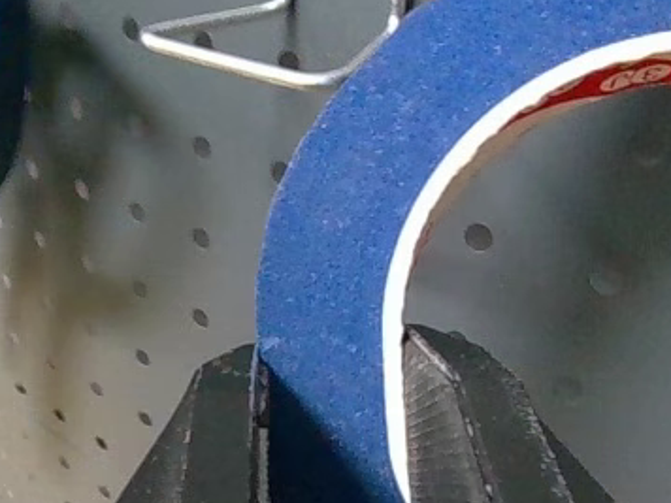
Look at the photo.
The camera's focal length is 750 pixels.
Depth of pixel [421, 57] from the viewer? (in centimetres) approximately 10.1 cm
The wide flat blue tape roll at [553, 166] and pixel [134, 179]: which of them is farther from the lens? pixel [134, 179]
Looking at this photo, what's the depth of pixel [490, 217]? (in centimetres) approximately 14.6 cm
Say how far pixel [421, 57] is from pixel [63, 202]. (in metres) approximately 0.152 m
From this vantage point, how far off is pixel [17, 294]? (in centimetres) approximately 25.3 cm
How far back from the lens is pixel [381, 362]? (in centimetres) approximately 9.4 cm
